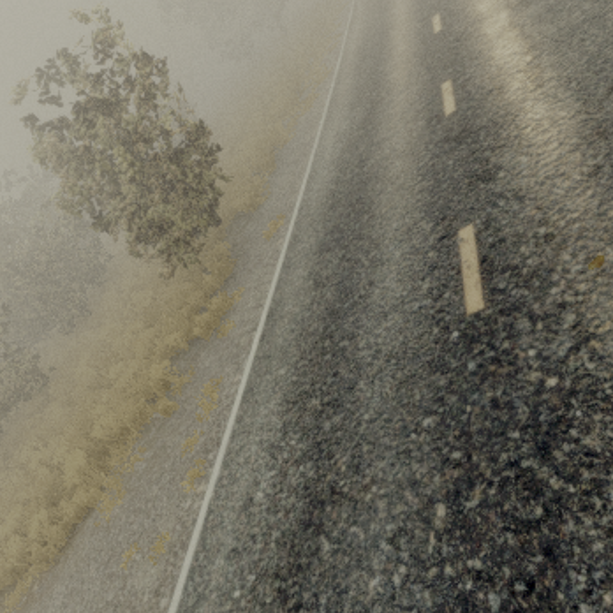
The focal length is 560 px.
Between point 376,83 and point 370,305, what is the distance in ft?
29.5

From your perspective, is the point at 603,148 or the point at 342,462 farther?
the point at 603,148

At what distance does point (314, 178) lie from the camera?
12623 millimetres

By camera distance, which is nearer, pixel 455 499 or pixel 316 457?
pixel 455 499

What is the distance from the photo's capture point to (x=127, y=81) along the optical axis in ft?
34.3

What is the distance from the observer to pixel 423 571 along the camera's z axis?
4.12 m

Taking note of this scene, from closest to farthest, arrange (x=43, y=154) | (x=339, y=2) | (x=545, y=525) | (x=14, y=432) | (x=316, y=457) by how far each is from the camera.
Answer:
(x=545, y=525), (x=316, y=457), (x=43, y=154), (x=14, y=432), (x=339, y=2)

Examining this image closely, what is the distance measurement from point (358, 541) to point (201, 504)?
2.77 meters

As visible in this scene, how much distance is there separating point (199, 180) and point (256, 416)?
20.1 ft

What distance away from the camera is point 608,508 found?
367cm

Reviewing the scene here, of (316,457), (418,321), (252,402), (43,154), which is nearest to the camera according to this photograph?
(316,457)

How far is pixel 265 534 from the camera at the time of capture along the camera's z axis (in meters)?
5.53

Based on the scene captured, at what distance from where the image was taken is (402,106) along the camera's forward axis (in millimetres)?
11453

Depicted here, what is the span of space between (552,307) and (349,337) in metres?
2.41

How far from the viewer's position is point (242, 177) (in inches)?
748

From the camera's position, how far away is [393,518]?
4606 mm

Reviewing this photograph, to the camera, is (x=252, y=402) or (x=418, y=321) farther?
(x=252, y=402)

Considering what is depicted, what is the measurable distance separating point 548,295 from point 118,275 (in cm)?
2040

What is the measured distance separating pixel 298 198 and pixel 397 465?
8.52 m

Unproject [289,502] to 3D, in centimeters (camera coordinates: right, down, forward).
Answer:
(-20, 191, 560)

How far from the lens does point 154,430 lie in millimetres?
9692

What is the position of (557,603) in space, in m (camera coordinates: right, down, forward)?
(1.36, 1.65, 3.46)
